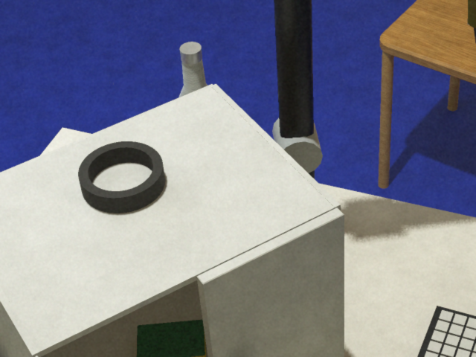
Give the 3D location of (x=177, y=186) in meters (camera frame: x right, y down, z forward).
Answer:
(-0.071, 0.009, 1.207)

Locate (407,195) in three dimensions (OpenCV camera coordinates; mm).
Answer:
(439, 45, 2682)

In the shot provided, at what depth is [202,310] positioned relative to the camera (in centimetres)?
113.4

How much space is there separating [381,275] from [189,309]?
0.283 meters

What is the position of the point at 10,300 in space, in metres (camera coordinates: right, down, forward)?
(-0.239, 0.129, 1.092)

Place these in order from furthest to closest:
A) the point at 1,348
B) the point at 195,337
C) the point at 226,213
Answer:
the point at 195,337
the point at 1,348
the point at 226,213

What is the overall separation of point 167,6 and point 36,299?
7.999 feet

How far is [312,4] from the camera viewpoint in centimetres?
337.5

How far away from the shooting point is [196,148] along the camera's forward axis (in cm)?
125.5

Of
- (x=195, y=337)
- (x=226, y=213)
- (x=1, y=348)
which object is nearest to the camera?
(x=226, y=213)

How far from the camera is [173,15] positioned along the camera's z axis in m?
3.386

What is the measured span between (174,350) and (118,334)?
0.334 feet

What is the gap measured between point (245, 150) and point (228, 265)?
0.187 meters

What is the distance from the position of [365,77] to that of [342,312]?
6.161 feet

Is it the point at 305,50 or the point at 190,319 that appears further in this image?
the point at 190,319

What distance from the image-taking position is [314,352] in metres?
1.281

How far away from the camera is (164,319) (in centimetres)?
145.5

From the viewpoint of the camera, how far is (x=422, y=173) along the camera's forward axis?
8.993 feet

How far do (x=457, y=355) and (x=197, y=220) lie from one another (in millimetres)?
433

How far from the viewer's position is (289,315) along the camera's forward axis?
1.209m

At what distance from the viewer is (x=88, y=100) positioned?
10.100 ft

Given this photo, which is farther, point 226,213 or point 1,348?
point 1,348
